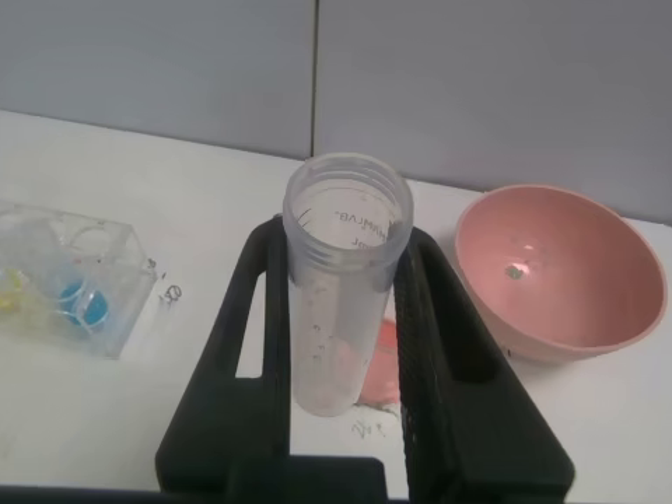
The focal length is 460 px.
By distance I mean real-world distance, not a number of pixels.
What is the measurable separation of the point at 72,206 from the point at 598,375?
1.648ft

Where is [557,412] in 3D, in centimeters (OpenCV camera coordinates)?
(16.7, 12.1, 35.3)

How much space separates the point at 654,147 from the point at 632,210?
0.263ft

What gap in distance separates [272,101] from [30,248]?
25.5 cm

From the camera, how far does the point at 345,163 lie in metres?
0.12

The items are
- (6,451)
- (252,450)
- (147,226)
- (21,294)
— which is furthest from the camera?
(147,226)

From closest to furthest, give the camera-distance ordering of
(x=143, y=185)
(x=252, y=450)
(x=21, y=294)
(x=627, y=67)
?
(x=252, y=450), (x=21, y=294), (x=627, y=67), (x=143, y=185)

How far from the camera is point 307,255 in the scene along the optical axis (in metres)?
0.11

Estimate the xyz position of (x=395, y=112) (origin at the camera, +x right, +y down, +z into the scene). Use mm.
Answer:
(55, -131, 434)

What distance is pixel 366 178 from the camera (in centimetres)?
12.4

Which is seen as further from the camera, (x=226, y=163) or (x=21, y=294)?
(x=226, y=163)

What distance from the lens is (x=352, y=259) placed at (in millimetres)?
109

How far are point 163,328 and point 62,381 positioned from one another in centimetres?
8.5

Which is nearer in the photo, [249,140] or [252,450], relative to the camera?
[252,450]

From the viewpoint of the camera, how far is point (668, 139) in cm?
40.7

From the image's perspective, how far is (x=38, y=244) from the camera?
0.34 metres

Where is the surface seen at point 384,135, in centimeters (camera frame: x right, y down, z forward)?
(4.7, -11.5, 45.5)

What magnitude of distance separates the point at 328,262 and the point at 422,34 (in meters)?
0.32

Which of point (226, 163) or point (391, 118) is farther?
point (226, 163)

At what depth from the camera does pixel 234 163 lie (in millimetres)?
491

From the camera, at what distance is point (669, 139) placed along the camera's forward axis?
406 mm

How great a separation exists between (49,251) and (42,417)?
4.93 inches

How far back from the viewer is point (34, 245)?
341 millimetres
